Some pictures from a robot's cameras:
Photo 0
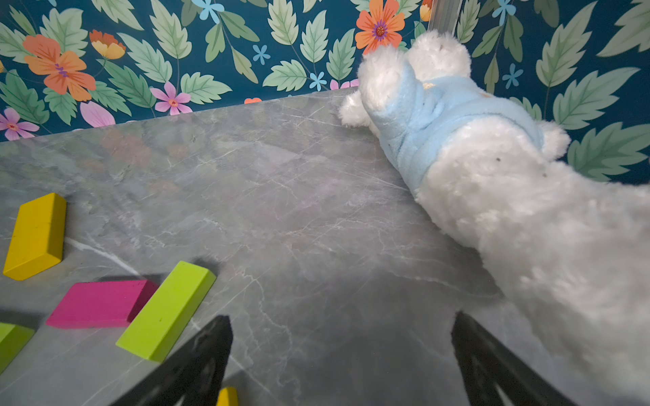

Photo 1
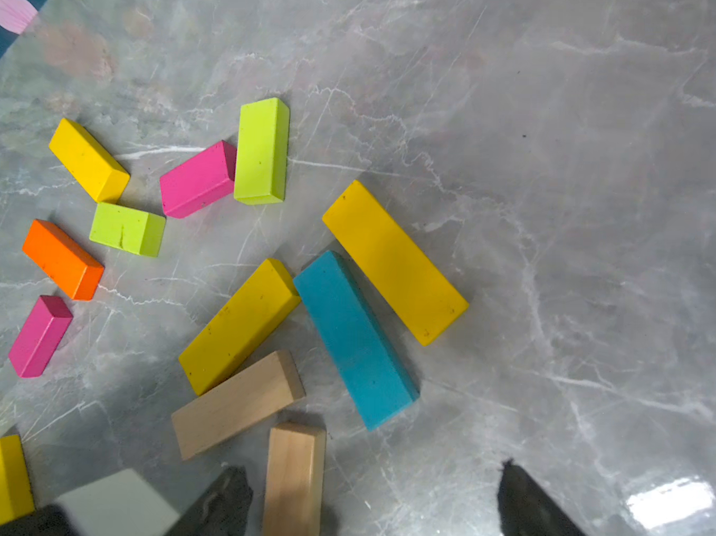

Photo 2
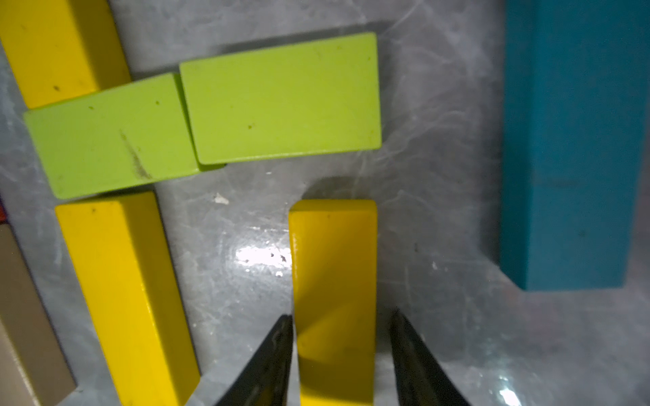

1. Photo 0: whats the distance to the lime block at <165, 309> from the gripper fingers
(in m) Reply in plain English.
0.145 meters away.
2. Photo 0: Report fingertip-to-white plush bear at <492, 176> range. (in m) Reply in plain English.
It measures 0.109 meters.
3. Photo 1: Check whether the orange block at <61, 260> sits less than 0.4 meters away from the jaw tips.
yes
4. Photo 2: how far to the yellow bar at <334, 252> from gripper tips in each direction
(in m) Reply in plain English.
0.000 meters right, 0.039 meters up and 0.003 meters back, relative to the hand.
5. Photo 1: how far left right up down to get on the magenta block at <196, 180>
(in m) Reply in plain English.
Slide 0.114 meters left and 0.040 meters up.
